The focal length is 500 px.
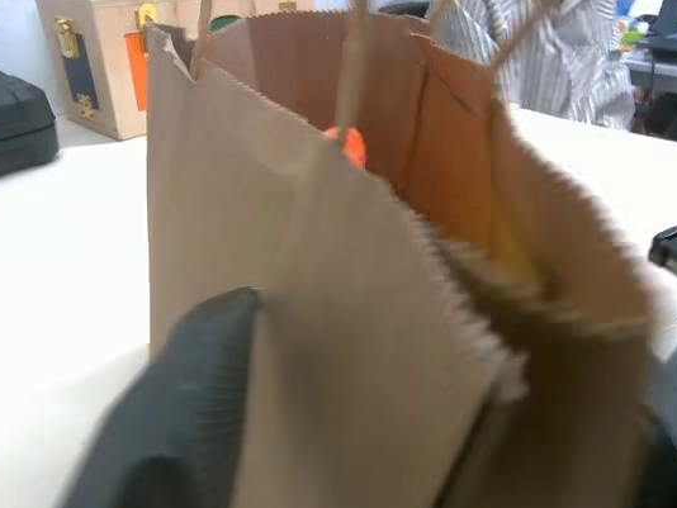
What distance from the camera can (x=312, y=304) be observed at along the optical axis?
88mm

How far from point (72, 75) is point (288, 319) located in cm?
60.1

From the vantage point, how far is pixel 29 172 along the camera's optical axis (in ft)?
1.579

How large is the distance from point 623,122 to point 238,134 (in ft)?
3.177

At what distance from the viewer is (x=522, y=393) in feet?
0.230

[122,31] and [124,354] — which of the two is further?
[122,31]

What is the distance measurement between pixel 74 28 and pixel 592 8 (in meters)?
0.792

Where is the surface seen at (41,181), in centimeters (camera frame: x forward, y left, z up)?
(46.6, 28.2, 6.9)

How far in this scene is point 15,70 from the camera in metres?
0.573

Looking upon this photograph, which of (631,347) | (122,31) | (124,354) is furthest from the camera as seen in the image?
(122,31)

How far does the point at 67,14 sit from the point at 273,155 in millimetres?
557

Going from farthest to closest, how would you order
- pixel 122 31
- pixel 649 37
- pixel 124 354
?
pixel 649 37, pixel 122 31, pixel 124 354

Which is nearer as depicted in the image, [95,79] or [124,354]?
[124,354]

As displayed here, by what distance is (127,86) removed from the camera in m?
0.540

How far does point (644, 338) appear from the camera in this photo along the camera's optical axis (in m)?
0.064

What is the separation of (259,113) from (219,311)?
0.154ft

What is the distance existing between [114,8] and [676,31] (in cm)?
102.4

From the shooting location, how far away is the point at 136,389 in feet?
0.211

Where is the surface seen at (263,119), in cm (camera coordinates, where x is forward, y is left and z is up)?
(10.5, 1.6, 2.8)

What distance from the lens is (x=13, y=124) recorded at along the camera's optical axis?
45.7 centimetres

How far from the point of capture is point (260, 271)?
4.18 inches

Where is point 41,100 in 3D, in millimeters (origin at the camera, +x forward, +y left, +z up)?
(474, 286, 148)
